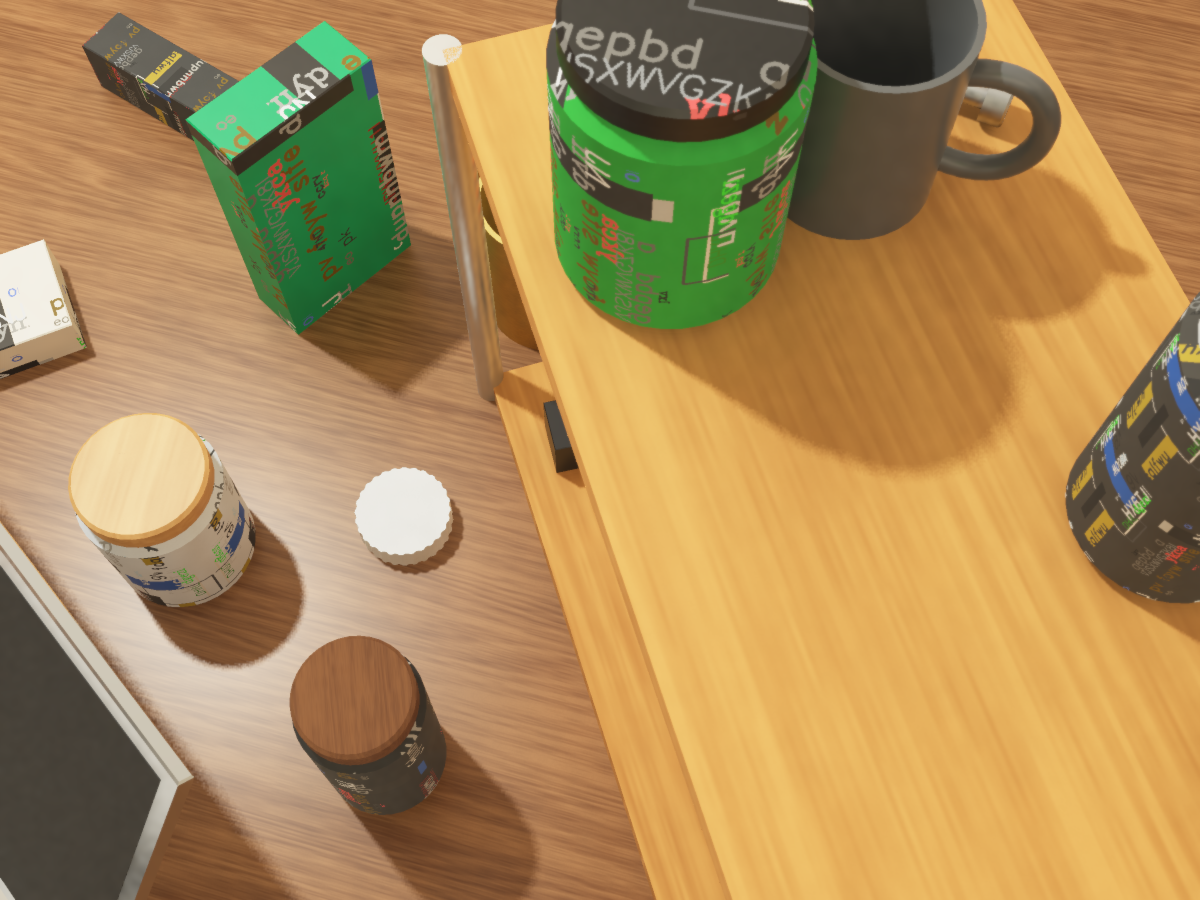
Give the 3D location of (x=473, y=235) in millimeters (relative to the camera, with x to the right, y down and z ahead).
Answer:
(-64, -108, 692)

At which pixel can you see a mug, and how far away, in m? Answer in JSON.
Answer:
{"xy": [901, 129], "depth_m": 0.481}

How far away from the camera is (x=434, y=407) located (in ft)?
2.79

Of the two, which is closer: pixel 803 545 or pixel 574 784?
pixel 803 545

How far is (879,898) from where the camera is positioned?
1.419 ft

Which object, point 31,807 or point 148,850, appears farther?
point 31,807

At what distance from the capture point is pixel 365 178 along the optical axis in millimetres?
811

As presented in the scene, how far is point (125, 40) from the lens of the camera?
922 millimetres

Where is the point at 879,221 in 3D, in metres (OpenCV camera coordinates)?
(0.108, -0.088, 0.531)

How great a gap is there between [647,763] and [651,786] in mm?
12

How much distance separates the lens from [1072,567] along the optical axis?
0.48m

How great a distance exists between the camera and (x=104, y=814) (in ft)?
1.97

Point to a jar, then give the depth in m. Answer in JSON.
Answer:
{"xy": [162, 509], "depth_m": 0.707}

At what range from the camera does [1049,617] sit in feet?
1.55

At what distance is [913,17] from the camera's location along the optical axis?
51.6cm

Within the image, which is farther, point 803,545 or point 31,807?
point 31,807

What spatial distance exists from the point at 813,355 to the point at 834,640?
0.11m

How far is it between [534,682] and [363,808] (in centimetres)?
11.6

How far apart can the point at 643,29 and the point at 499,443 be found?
43.8 cm
